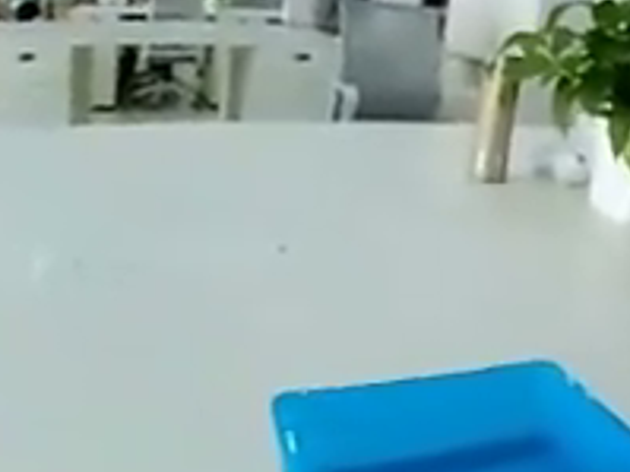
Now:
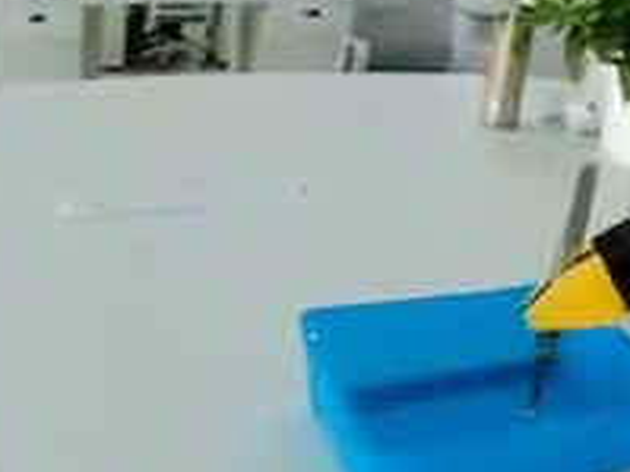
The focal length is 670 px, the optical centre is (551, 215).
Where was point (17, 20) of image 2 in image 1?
[7, 58]
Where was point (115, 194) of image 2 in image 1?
[92, 252]
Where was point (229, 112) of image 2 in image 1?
[213, 163]
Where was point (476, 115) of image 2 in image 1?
[464, 168]
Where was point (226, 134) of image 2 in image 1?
[208, 188]
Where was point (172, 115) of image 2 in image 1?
[157, 166]
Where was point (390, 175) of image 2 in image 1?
[374, 234]
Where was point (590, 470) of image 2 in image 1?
out of view
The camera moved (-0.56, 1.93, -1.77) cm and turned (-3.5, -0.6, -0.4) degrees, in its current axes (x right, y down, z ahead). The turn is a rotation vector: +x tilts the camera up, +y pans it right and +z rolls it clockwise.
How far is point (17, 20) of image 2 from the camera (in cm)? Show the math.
Same point in image 1: (7, 58)
Lens distortion: too large to triangulate
Depth by eye ≈ 180.1 cm
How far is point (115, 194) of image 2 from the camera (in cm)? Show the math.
Same point in image 1: (92, 252)
Lens distortion: too large to triangulate
Depth by eye ≈ 53.1 cm
